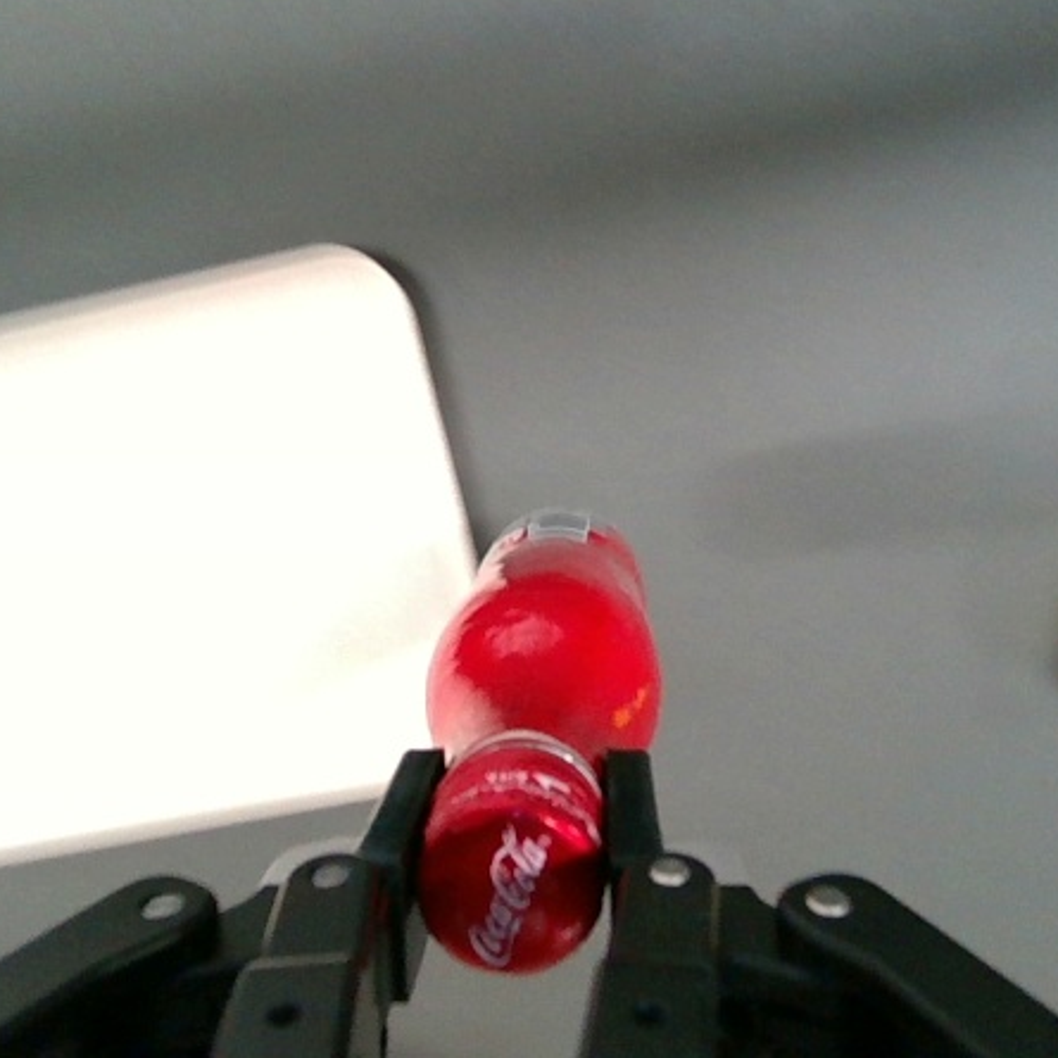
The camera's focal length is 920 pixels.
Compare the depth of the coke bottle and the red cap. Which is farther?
The coke bottle.
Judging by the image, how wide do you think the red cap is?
2.4cm.
